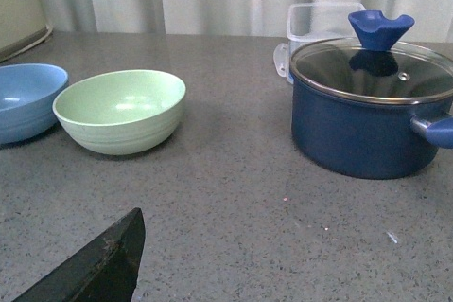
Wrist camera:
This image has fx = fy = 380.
lateral correction for the pot @ (x=392, y=125): right
the blue bowl @ (x=9, y=115) sideways distance from gripper: 0.263 metres left
the green bowl @ (x=119, y=113) L/R: left
